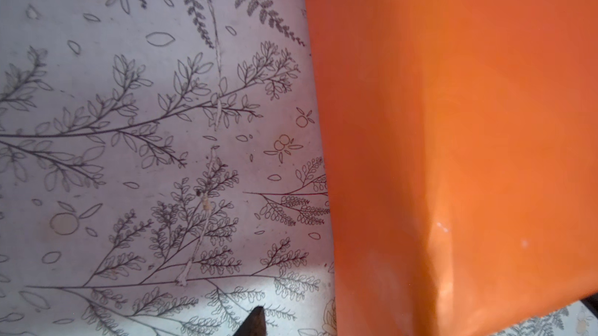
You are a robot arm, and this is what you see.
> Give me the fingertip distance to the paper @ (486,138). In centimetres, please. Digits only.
7.9
